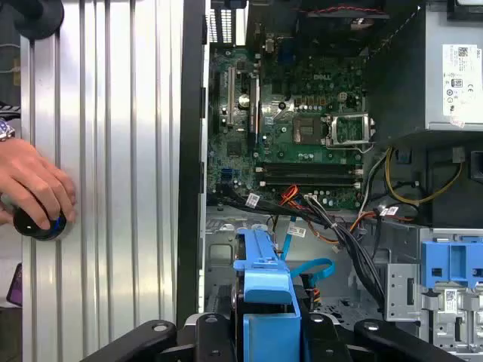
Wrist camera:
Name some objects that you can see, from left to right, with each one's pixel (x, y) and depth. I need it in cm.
- blue plastic drive bracket: [267, 280]; 11.7 cm
- green motherboard: [270, 130]; 45.7 cm
- grey power supply: [425, 81]; 32.0 cm
- blue plastic drive bracket: [460, 262]; 30.2 cm

